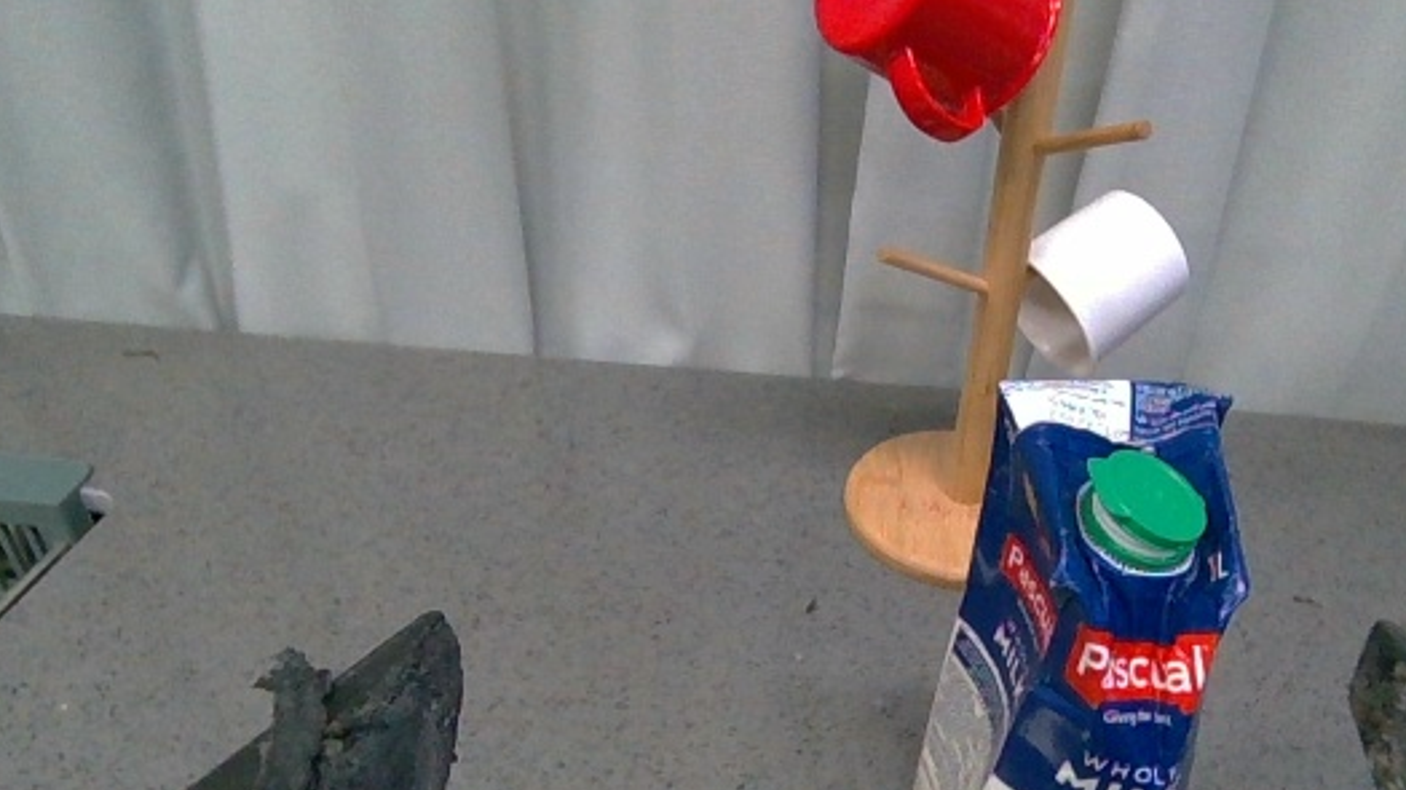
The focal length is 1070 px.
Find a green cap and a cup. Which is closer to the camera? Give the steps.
Green cap: at (1142, 510), depth ≈ 27.1 cm
Cup: at (1107, 269), depth ≈ 50.6 cm
Compare the depths: 27.1 < 50.6
Closer to the camera: green cap
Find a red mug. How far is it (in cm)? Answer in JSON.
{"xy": [946, 1], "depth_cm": 38.8}
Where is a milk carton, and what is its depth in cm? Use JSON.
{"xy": [1107, 577], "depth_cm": 27.2}
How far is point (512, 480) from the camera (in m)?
0.599
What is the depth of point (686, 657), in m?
0.493
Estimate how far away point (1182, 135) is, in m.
0.601
